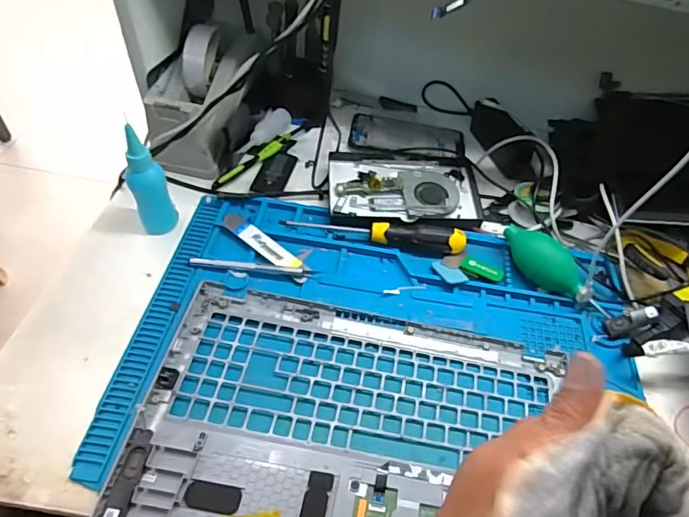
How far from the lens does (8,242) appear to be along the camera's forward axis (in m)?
1.505

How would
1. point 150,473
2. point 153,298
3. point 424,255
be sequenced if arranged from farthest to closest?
point 424,255
point 153,298
point 150,473

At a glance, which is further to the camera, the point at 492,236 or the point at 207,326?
the point at 492,236

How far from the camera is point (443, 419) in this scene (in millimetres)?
418

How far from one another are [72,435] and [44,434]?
0.072 ft

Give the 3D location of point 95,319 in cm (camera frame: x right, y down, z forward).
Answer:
(-22.2, 5.5, 46.3)

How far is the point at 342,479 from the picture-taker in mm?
384

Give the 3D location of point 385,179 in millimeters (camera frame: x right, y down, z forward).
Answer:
(50, -95, 584)

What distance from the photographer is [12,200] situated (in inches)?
59.82

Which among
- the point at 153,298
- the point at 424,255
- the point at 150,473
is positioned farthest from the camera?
the point at 424,255

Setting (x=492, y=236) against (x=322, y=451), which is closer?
(x=322, y=451)

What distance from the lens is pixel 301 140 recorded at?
2.110 feet

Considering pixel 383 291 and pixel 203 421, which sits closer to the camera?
pixel 203 421

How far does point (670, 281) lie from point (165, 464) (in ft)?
1.732

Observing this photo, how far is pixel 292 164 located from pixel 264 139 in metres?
0.049

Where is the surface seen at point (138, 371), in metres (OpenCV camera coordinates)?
(-0.176, 0.097, 0.439)

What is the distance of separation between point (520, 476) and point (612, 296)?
401 millimetres

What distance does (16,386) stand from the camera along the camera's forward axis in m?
0.436

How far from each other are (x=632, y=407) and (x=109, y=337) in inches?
16.49

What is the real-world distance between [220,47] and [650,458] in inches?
23.80

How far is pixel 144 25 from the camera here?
0.534m

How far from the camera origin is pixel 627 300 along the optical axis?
504mm

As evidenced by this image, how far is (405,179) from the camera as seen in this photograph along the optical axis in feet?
1.913
